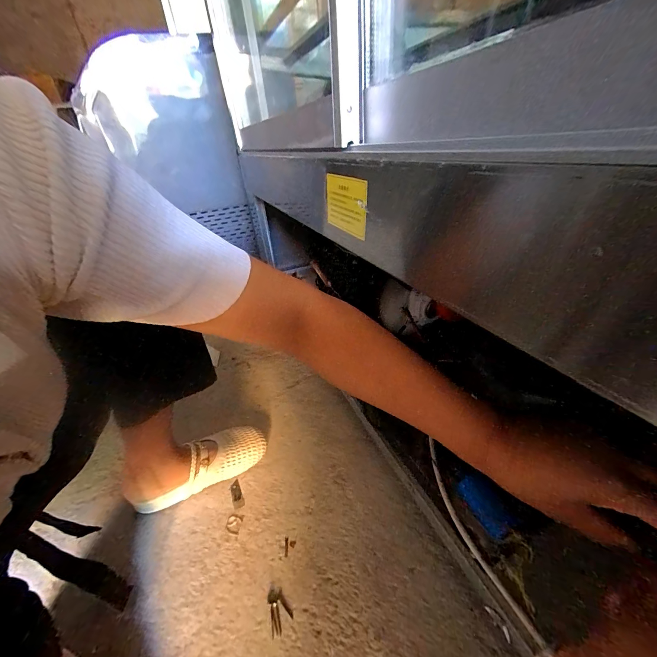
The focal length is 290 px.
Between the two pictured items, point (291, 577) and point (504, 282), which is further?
point (291, 577)

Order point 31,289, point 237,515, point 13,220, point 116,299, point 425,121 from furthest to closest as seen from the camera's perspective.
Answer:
1. point 237,515
2. point 425,121
3. point 116,299
4. point 31,289
5. point 13,220

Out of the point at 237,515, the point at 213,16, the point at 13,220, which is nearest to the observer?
the point at 13,220

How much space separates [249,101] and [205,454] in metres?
0.854

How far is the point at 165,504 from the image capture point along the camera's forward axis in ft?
1.707

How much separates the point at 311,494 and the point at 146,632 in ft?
0.921

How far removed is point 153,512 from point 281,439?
0.842 ft

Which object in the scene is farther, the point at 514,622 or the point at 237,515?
the point at 237,515

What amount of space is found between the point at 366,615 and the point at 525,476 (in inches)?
13.18

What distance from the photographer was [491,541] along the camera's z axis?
13.47 inches

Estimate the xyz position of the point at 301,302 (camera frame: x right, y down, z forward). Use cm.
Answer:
(-2.4, -2.4, 26.4)

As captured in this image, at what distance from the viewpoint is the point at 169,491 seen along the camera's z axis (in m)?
0.505

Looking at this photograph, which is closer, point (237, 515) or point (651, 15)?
point (651, 15)

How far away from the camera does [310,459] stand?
0.589 meters

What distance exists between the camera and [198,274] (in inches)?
7.76

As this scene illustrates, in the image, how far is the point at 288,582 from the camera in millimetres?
430

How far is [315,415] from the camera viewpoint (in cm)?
68.3

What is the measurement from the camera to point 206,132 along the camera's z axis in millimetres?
1094

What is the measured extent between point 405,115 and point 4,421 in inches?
14.67

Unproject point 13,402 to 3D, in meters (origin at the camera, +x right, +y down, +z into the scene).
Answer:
(-0.189, 0.044, 0.172)

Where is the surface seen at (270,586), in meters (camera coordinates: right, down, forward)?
(-0.086, 0.383, 0.427)

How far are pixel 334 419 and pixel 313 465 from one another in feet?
0.394

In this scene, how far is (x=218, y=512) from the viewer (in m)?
0.518
